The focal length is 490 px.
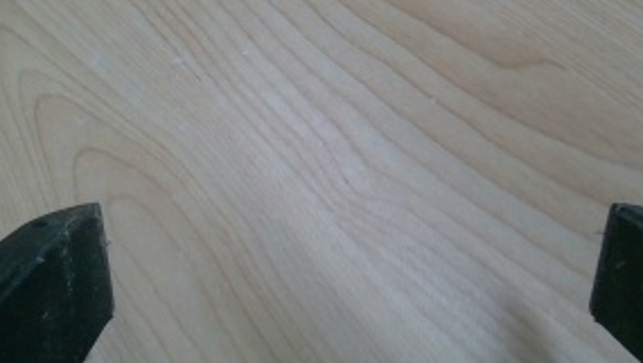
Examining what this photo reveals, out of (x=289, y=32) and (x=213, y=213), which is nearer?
(x=213, y=213)

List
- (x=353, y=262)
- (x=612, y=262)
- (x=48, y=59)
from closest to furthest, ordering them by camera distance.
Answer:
(x=612, y=262)
(x=353, y=262)
(x=48, y=59)

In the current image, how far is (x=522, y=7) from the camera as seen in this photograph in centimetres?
16.4

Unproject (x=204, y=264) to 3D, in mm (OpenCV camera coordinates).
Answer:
(-32, 23, 132)

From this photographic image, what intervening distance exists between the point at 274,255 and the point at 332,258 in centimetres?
1.6

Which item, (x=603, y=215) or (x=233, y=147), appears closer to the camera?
(x=603, y=215)

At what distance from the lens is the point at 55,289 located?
0.242 feet

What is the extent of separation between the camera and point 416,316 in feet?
0.394

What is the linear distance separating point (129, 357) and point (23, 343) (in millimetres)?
61

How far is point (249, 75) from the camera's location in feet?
0.529

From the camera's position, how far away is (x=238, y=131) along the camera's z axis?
0.496ft

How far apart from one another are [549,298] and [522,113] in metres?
0.055

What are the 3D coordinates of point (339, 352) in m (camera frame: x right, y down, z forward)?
(0.004, 0.042, 0.118)

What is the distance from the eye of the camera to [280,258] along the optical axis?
5.15 inches

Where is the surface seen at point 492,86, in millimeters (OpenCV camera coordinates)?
(52, -29, 150)

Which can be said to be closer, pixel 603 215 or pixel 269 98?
pixel 603 215

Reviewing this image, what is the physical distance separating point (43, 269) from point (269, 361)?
63 mm

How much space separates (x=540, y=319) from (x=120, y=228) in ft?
0.374

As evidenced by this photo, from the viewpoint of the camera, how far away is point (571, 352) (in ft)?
0.370

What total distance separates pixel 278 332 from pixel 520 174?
77mm

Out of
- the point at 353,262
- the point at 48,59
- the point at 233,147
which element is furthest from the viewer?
the point at 48,59

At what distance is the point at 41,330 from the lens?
70 millimetres

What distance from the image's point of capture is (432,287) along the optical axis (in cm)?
12.3
